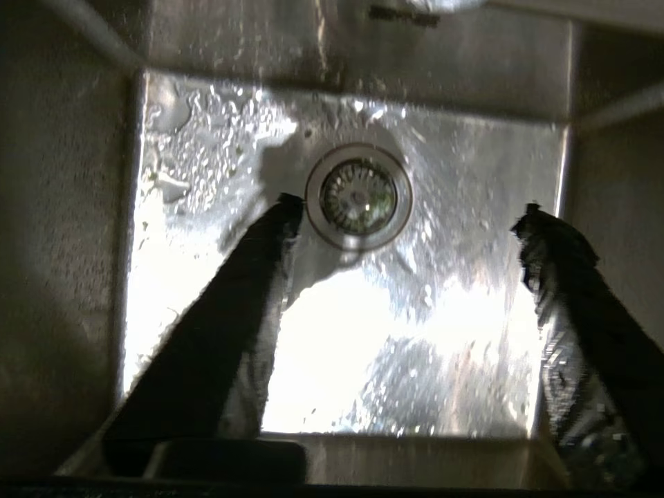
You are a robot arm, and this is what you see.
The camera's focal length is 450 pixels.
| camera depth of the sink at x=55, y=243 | 38.8 cm |
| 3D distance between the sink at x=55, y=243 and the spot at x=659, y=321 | 50.3 cm |
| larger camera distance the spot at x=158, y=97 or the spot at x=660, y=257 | the spot at x=158, y=97 |
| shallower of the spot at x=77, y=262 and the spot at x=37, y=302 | the spot at x=37, y=302 |
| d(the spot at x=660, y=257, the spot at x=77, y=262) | 50.9 cm |
